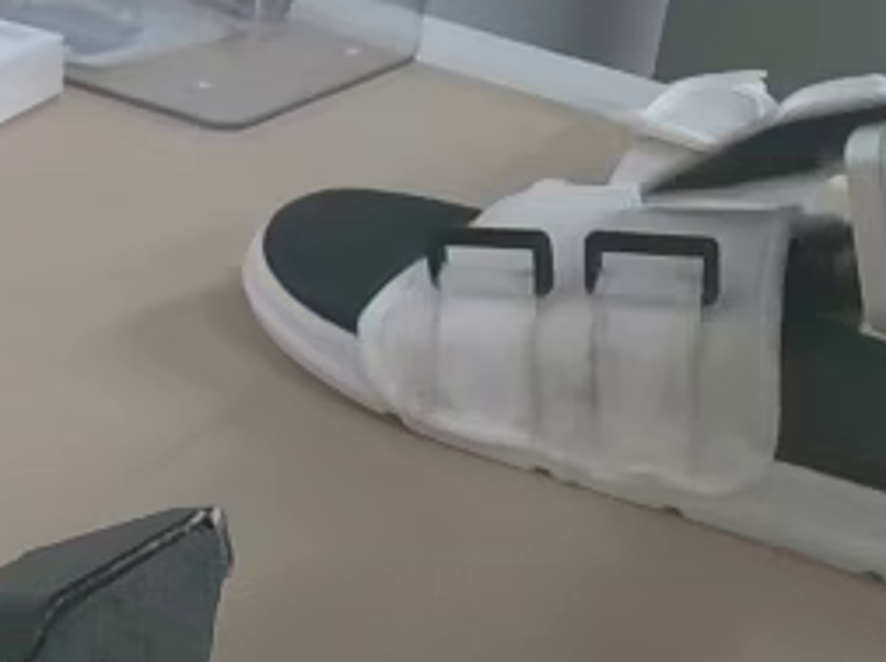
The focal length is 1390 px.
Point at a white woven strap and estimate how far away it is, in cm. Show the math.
Pixel: (635, 383)
Edges: (362, 317), (774, 349)
Apparent span = sqrt((774 - 362)^2 + (349 - 317)^2) = 413 px
Real span ≈ 10.0 cm
Distance = focal length * real span / apparent span = 1390 * 10.0 / 413 = 33.7 cm
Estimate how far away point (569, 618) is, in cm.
30.3
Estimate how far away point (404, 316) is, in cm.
33.2
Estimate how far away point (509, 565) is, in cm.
31.5
